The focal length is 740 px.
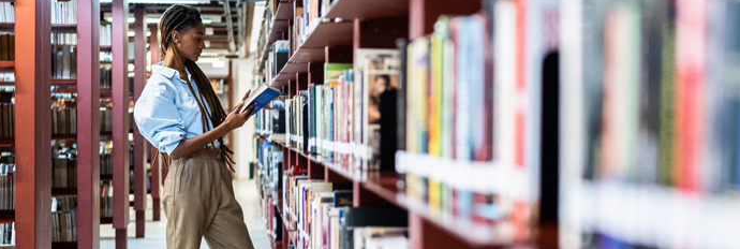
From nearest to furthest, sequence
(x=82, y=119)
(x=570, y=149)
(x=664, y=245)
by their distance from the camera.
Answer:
(x=664, y=245), (x=570, y=149), (x=82, y=119)

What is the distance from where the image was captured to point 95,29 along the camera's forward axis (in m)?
5.38

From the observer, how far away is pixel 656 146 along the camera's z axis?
58 cm

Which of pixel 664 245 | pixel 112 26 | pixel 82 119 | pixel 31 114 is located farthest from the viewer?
pixel 112 26

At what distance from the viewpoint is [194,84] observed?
3.19 m

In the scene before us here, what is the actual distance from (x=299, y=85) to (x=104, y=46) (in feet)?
12.5

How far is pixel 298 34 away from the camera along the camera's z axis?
11.6 feet

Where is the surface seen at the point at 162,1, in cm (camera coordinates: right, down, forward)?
(-227, -135, 834)

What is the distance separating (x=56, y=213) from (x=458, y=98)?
5.16 m

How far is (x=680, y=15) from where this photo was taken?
54cm

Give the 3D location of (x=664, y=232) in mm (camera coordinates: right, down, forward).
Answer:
(225, 83, 551)

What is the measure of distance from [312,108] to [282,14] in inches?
79.6

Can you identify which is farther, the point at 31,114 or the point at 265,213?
the point at 265,213

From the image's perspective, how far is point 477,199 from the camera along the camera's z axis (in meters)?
0.89

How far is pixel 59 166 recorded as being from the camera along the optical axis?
5491 mm

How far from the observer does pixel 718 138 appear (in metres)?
0.49

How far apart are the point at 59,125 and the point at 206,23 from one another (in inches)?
256

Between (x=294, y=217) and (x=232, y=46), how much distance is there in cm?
1347

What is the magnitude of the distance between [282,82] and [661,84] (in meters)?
5.01

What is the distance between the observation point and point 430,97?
1.13 m

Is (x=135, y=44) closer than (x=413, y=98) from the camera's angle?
No

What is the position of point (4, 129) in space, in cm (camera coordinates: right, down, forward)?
(-203, 3, 429)

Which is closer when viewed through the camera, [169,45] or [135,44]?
[169,45]
